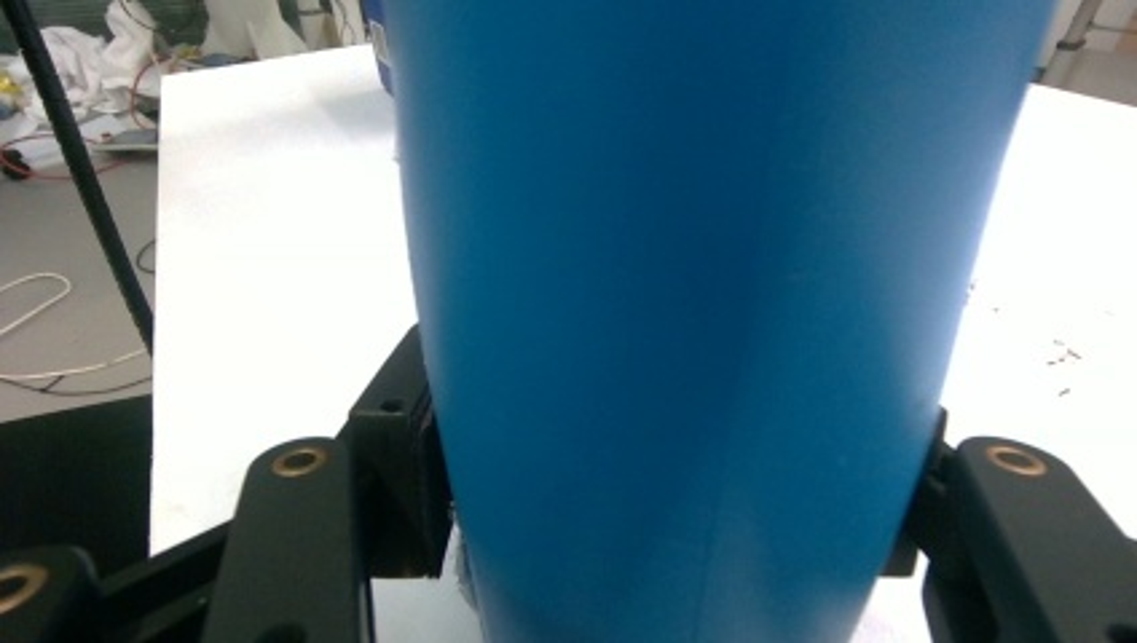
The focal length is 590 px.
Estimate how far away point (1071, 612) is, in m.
0.051
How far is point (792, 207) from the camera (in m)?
0.044
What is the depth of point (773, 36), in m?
0.036
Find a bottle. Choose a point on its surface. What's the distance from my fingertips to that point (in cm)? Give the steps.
Where the fingertips would meet: pixel (614, 355), depth ~ 11.2 cm
Bottle: pixel (685, 309), depth ~ 4.8 cm
Forward = object depth - fingertip depth = 4.8 - 11.2 = -6.4 cm
Right of the fingertips ~ 0.1 cm
Down from the fingertips ~ -0.8 cm
Total distance = sqrt(forward**2 + right**2 + down**2) = sqrt((-6.4)**2 + 0.1**2 + (-0.8)**2) = 6.5 cm
